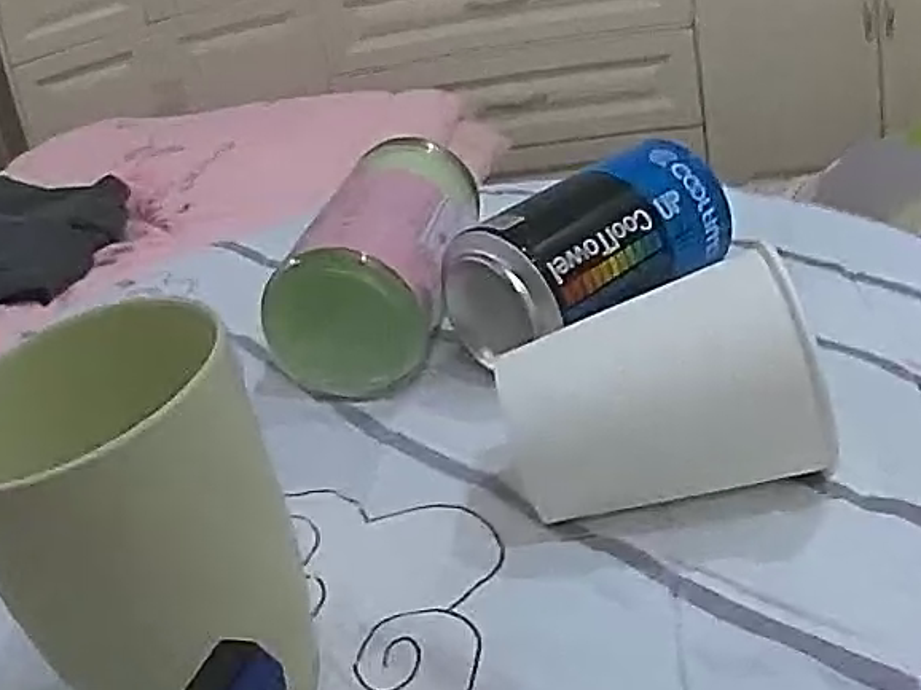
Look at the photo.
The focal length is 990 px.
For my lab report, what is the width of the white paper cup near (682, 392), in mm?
Approx. 58 mm

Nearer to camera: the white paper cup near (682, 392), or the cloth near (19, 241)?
The white paper cup

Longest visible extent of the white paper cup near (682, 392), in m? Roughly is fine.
Approx. 0.09 m

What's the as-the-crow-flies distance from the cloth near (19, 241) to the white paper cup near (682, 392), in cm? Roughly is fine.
Approx. 102 cm

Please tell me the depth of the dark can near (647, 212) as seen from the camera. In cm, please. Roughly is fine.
Approx. 37 cm

